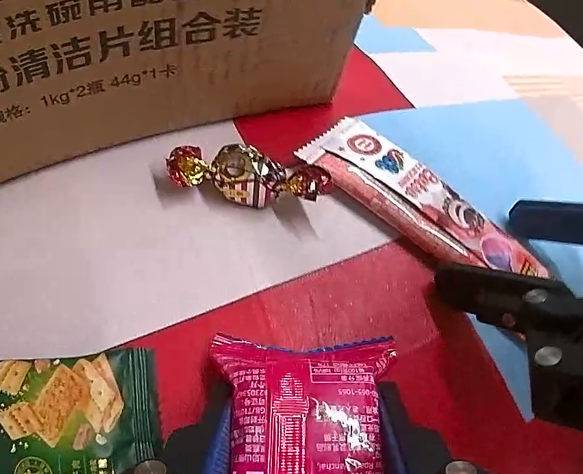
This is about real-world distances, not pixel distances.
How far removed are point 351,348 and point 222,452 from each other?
0.166 ft

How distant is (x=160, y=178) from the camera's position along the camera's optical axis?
0.537 ft

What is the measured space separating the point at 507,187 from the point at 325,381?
149mm

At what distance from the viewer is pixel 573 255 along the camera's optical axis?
18.1 cm

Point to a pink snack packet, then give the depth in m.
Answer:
[307, 438], 0.096 m

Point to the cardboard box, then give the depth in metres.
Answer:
(70, 13), 0.105 metres

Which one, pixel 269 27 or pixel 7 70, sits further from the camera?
pixel 269 27

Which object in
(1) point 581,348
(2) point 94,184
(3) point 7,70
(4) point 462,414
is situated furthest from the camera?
(2) point 94,184

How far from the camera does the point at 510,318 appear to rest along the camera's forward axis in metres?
0.119

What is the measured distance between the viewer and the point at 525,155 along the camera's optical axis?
0.215 metres

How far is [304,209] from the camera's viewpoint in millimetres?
166

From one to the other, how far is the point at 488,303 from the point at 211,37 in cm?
13.3

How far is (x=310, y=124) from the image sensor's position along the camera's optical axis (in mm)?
193

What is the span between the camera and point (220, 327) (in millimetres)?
136

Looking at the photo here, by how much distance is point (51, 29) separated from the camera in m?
0.106

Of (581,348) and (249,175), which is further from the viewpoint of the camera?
(249,175)

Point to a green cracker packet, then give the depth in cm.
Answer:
[43,424], 9.9 cm

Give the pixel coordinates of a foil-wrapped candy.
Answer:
(245,174)

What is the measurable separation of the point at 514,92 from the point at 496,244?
6.15 inches

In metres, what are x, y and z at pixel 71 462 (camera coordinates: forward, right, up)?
(0.096, -0.064, -0.062)

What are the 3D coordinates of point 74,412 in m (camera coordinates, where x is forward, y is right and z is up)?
(0.104, -0.064, -0.049)
